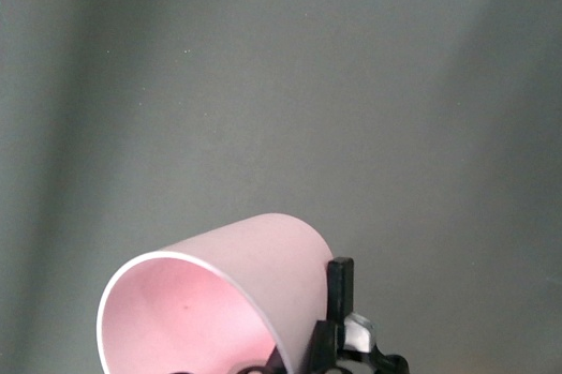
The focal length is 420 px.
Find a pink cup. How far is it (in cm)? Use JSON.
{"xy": [203, 305], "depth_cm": 21.0}
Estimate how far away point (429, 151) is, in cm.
54.1
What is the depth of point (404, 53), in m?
0.501
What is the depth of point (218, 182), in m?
0.592
